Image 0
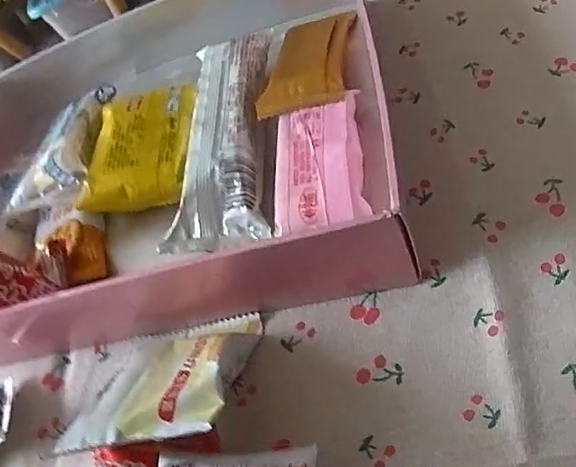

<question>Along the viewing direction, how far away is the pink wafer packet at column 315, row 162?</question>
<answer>Around 255 mm.</answer>
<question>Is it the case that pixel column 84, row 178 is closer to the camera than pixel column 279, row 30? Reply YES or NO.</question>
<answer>YES.</answer>
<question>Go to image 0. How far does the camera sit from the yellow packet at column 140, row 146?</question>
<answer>Around 306 mm.</answer>
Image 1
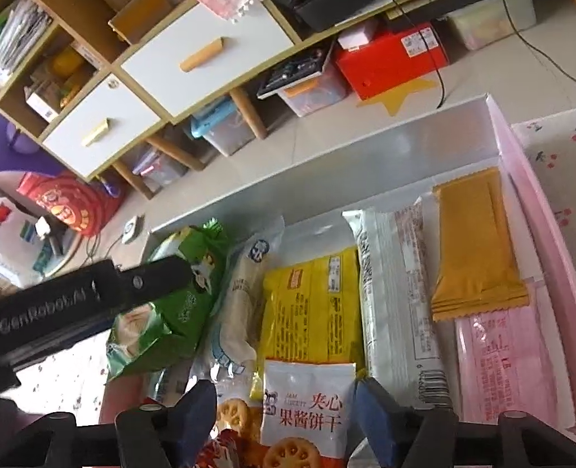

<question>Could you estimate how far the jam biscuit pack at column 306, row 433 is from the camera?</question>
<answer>Around 166 mm.</answer>
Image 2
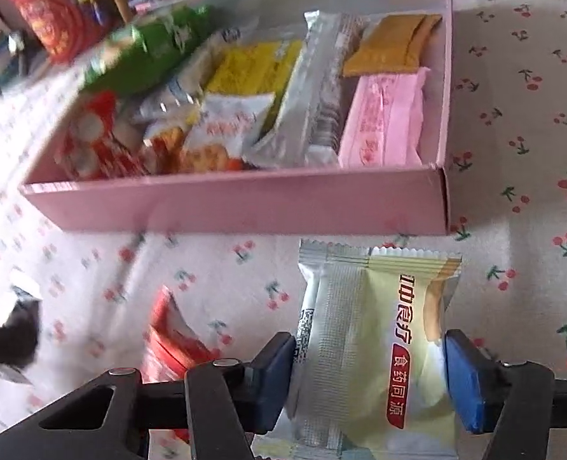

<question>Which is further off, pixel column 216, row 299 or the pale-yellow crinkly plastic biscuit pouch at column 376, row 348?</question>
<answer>Pixel column 216, row 299.</answer>
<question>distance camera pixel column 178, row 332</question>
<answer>Around 190 mm.</answer>
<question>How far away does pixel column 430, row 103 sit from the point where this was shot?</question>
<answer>Around 216 mm.</answer>
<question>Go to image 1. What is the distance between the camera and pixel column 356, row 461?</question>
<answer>Around 144 mm.</answer>
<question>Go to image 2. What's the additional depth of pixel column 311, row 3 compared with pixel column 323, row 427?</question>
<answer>Around 202 mm.</answer>
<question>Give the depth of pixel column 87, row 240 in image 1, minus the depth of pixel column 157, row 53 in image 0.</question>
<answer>1060 mm.</answer>
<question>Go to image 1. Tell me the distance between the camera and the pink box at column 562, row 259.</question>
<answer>Around 128 mm.</answer>
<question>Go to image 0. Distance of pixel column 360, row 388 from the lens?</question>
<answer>Around 224 mm.</answer>
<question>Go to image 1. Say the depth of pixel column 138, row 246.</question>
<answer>Around 1143 mm.</answer>
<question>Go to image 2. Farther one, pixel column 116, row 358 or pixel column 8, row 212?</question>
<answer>Pixel column 8, row 212.</answer>
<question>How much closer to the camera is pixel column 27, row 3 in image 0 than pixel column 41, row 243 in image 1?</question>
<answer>453 mm.</answer>
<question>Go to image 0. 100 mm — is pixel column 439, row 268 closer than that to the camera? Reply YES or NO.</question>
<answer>NO.</answer>
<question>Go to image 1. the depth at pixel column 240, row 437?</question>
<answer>Around 189 mm.</answer>
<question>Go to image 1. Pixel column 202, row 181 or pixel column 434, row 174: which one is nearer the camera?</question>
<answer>Pixel column 434, row 174.</answer>
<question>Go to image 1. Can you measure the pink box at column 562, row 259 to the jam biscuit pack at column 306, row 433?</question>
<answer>Around 126 mm.</answer>
